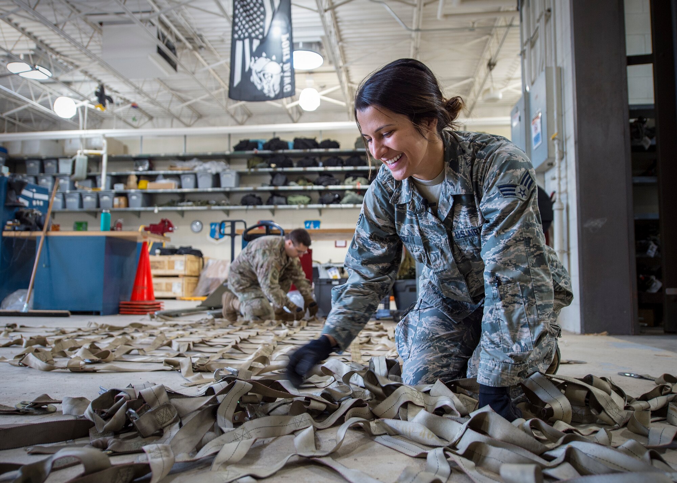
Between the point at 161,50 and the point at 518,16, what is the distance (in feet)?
21.7

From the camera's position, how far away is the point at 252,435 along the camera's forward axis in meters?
1.06

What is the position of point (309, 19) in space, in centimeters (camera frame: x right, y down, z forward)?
(-55, -420, 845)

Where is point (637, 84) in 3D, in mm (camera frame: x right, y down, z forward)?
(2887, -1514, 4309)

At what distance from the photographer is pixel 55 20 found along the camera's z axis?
822 cm

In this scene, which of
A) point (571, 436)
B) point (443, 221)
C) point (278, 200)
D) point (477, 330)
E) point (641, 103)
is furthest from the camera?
point (278, 200)

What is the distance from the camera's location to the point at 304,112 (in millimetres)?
12305

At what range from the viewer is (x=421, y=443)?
1.06 m

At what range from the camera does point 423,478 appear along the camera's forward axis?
32.5 inches

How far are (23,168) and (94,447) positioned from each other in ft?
47.1

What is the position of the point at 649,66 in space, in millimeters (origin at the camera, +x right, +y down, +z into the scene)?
(3020, -1705, 4336)

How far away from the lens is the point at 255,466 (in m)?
0.93

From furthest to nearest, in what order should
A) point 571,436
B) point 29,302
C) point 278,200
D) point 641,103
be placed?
point 278,200 → point 29,302 → point 641,103 → point 571,436

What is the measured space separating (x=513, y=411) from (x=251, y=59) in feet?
15.6

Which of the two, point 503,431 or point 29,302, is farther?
point 29,302

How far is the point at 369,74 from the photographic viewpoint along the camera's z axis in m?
1.38

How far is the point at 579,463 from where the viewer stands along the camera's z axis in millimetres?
863

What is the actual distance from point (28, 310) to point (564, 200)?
5.76m

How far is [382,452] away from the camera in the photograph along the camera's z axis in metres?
1.03

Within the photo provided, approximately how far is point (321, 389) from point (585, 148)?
3.12 metres

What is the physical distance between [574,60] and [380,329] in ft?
8.91

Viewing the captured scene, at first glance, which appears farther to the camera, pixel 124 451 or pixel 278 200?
pixel 278 200

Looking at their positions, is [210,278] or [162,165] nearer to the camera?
[210,278]
